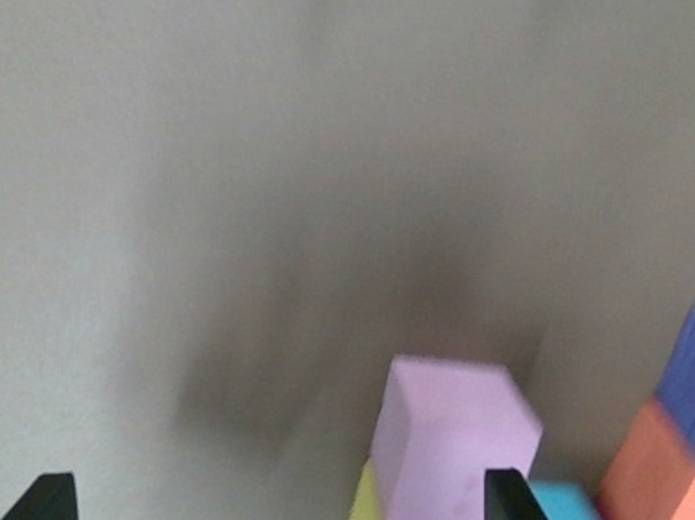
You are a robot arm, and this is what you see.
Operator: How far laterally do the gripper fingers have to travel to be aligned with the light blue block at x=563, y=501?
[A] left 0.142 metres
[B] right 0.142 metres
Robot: B
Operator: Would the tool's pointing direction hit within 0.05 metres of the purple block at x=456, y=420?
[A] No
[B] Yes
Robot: A
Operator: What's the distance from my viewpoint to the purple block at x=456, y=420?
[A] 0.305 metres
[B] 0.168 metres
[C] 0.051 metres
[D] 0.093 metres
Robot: A
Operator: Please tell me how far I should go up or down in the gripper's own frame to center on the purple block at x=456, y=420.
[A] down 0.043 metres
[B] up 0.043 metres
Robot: A
